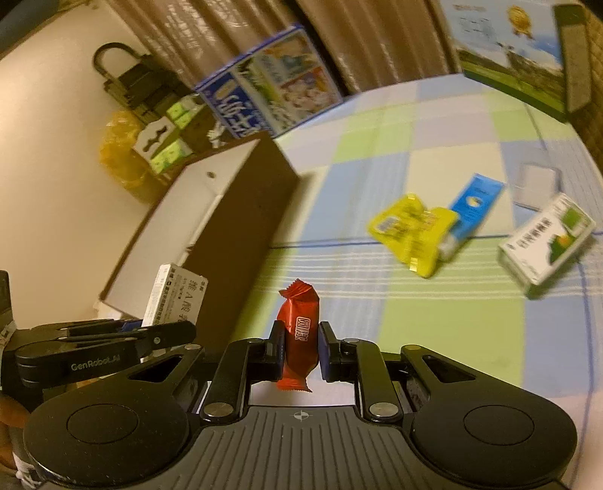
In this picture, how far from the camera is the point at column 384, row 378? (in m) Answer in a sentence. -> The distance between the lens and the point at column 384, row 378 is 0.070 m.
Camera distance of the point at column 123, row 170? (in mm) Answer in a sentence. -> The point at column 123, row 170 is at a depth of 1365 mm.
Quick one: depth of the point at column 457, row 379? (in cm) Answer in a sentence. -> The point at column 457, row 379 sits 6.8 cm from the camera.
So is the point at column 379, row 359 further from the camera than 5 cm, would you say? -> yes
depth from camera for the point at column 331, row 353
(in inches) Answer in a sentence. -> The range from the camera to the point at column 331, row 353 is 3.7 in.
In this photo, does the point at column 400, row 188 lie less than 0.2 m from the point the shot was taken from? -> no
